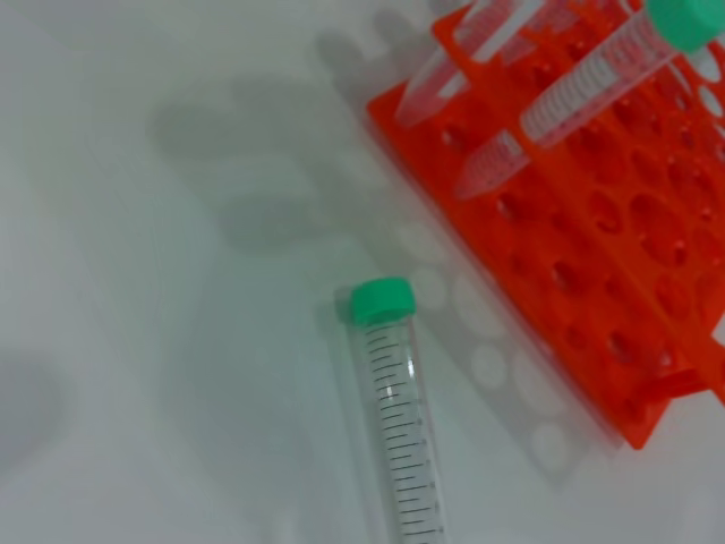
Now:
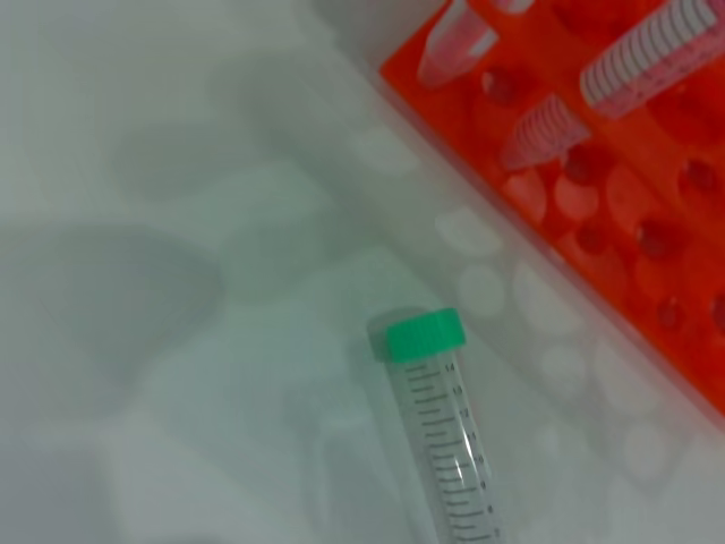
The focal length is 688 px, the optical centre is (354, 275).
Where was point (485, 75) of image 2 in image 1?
[444, 133]
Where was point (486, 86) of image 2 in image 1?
[445, 140]
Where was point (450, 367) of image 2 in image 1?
[403, 324]
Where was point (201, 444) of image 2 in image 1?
[187, 349]
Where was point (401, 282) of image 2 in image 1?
[365, 266]
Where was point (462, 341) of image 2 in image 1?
[413, 308]
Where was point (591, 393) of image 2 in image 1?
[510, 390]
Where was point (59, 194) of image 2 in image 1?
[104, 132]
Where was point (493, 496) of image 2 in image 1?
[428, 436]
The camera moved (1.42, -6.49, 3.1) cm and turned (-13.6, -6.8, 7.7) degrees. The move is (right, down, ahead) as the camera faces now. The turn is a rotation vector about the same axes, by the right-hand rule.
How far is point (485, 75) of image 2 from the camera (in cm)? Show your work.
Match in image 1: (444, 133)
Lens distortion: small
Corrected for the turn = (444, 133) rotated by (13.6, 6.8, -7.7) degrees = (506, -73)
Disparity in y = -73 − 75 = -148 px
Pixels from centre = -73 − 275 = -348 px
Depth = (focal length × move down − pixels from centre × move ahead) / disparity = (688 × (-6.49) − (-348) × 3.1) / (-148) = (-4465.12 − (-1078.8)) / (-148) = -3386.32 / (-148) = 22.9 cm
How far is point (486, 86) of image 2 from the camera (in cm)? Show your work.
Match in image 1: (445, 140)
Lens distortion: small
Corrected for the turn = (445, 140) rotated by (13.6, 6.8, -7.7) degrees = (508, -65)
Disparity in y = -65 − 86 = -151 px
Pixels from centre = -65 − 275 = -340 px
Depth = (focal length × move down − pixels from centre × move ahead) / disparity = (688 × (-6.49) − (-340) × 3.1) / (-151) = (-4465.12 − (-1054)) / (-151) = -3411.12 / (-151) = 22.6 cm
